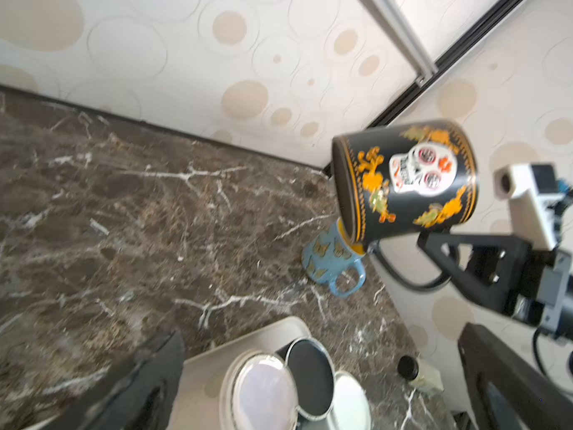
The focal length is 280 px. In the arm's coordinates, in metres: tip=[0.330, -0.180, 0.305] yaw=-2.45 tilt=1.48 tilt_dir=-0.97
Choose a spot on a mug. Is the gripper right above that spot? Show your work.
Mug: at (407, 182)
Spot straight below the gripper: below the image
Gap right in the image ≈ 0.079 m
Gap up in the image ≈ 0.144 m
Image right, in the arm's axes = (cos(yaw), sin(yaw)) = (cos(-2.45), sin(-2.45)) = (-0.770, -0.638)
Image up, in the arm's axes = (-sin(yaw), cos(yaw)) = (0.638, -0.770)
Move = gap right × image right + gap up × image up = 0.079 × (-0.770, -0.638) + 0.144 × (0.638, -0.770) = (0.031, -0.161) m
Target = tip + move = (0.330, -0.180) + (0.031, -0.161) = (0.361, -0.341) m
Distance to move = √(0.031² + (-0.161)²) = 0.164 m
Lined up (within 0.02 m)? 0.164 ≥ 0.02, so no
